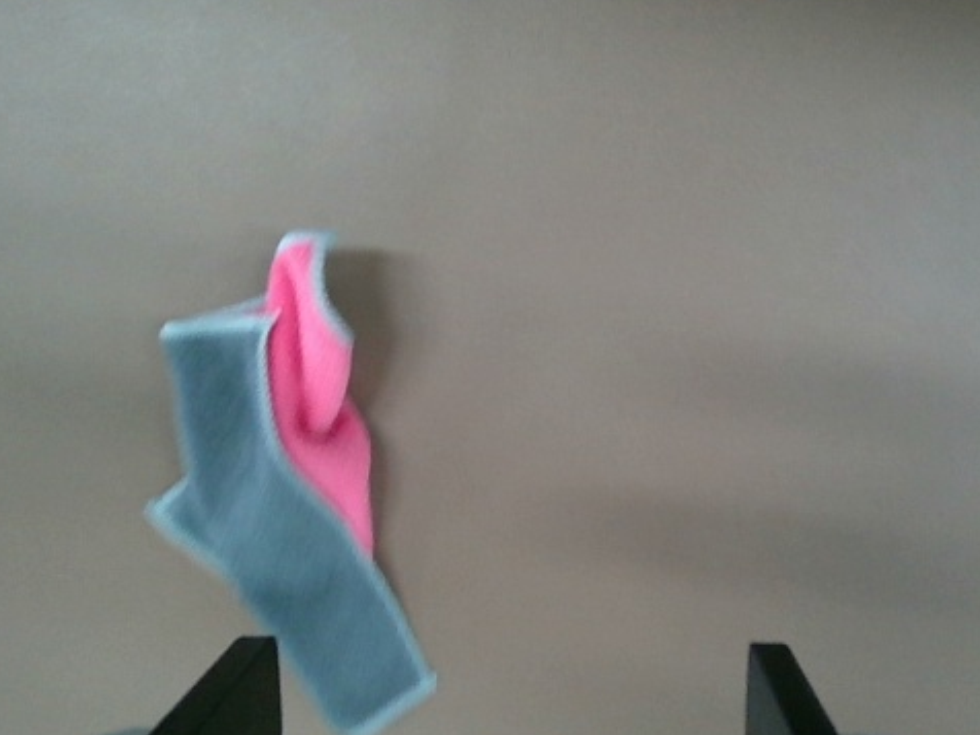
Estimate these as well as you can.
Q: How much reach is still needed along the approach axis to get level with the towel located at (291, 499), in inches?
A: approximately 9.3 inches
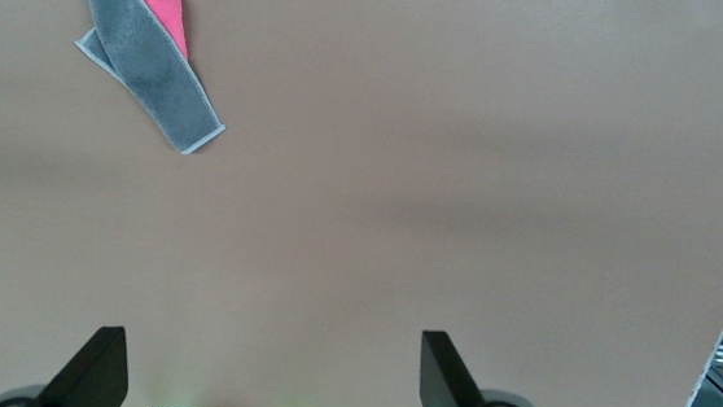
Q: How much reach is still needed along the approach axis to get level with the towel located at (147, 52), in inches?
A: approximately 15.4 inches
